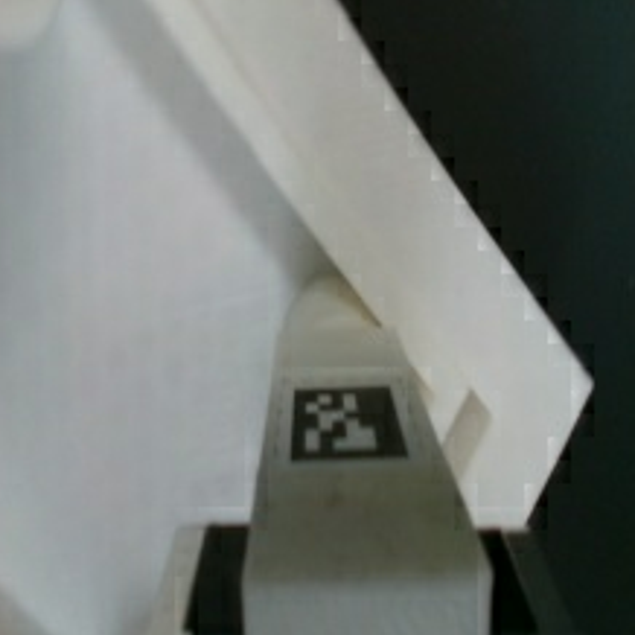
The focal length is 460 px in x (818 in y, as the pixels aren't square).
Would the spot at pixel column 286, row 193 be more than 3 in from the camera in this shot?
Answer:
yes
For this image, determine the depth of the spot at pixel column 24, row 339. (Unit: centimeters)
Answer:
Roughly 14.8 cm.
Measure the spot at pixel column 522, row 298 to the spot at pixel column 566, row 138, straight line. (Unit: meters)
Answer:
Close to 0.043 m.
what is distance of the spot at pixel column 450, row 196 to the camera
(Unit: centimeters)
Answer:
Maybe 11.5 cm.
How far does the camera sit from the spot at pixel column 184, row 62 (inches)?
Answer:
Depth: 5.3 in.
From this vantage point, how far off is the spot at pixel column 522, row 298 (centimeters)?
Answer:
The spot at pixel column 522, row 298 sits about 12.0 cm away.
